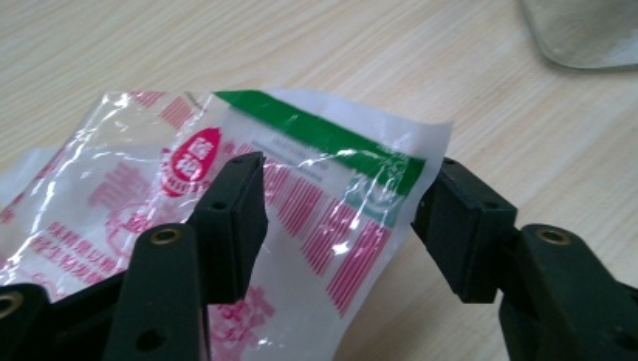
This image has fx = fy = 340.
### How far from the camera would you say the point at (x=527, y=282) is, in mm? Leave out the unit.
64

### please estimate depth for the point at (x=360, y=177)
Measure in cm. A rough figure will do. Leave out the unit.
10

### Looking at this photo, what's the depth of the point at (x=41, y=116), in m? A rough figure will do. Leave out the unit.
0.19

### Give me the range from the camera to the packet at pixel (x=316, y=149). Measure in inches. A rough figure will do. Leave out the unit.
4

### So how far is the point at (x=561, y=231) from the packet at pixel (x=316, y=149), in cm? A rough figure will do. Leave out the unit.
7

